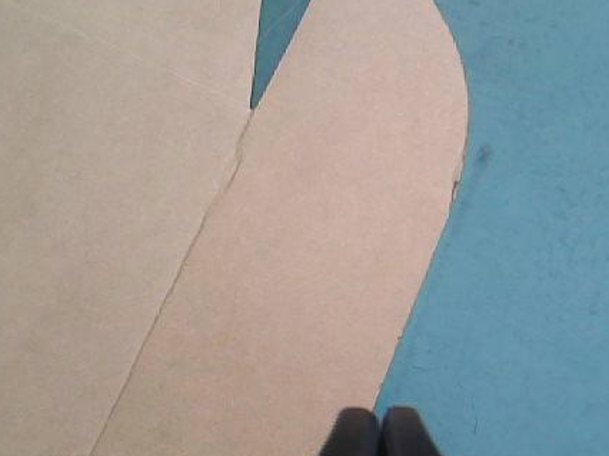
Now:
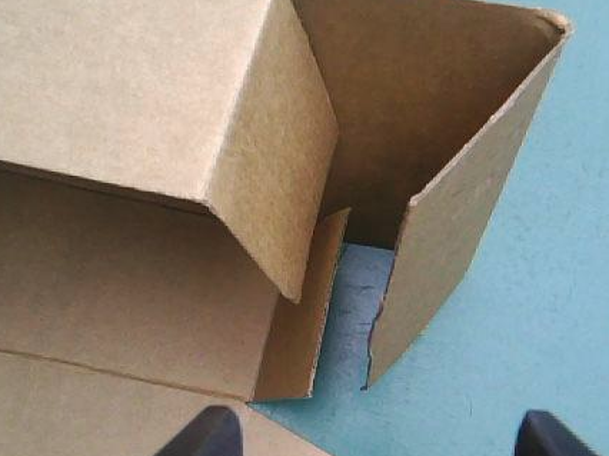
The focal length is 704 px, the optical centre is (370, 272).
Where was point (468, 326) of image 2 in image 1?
[484, 321]
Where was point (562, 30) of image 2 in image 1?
out of view
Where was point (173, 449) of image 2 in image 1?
on the gripper
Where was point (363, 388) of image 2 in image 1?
hidden
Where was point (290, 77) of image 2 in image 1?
out of view
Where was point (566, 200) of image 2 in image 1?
out of view
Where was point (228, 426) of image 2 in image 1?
on the gripper
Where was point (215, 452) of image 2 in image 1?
on the gripper
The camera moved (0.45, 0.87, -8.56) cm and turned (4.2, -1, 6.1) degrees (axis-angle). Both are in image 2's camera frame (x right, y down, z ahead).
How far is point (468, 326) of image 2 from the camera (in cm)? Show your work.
Match in image 1: (484, 321)
Lens distortion: small
Corrected for the turn = (484, 321) rotated by (-4.2, 1, -6.1) degrees = (505, 360)
Disparity in x = 505 - 468 = 37 px
Pixels from centre = 505 - 370 = 135 px
Depth = (focal length * move right - pixels from centre * move ahead) / disparity = (704 * 0.45 - 135 * (-8.56)) / 37 = (316.8 - (-1155.6)) / 37 = 1472.4 / 37 = 39.8 cm
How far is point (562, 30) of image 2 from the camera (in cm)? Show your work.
Match in image 1: out of view, so can't triangulate
Depth by eye ~ 25.2 cm
